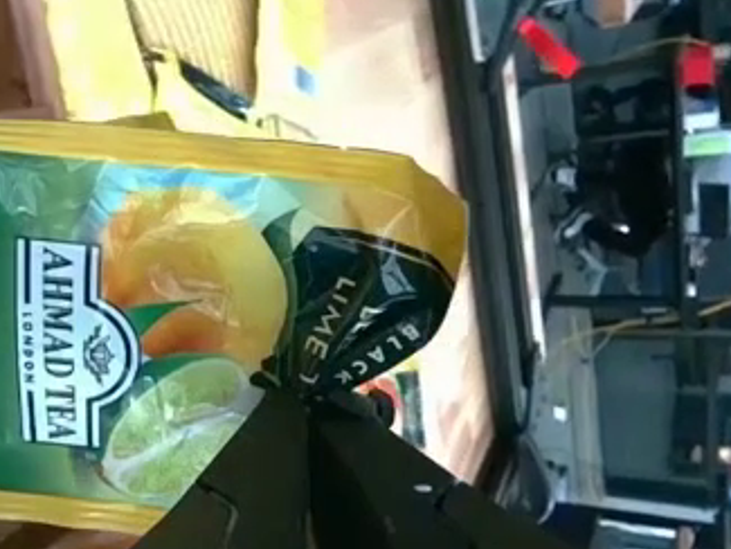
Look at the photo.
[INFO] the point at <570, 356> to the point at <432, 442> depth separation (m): 3.661
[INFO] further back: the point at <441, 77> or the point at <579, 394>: point at <579, 394>
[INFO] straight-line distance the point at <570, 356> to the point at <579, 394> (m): 0.207
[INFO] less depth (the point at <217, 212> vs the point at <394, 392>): point at <217, 212>
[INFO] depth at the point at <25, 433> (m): 0.101
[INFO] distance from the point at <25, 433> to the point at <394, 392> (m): 0.301
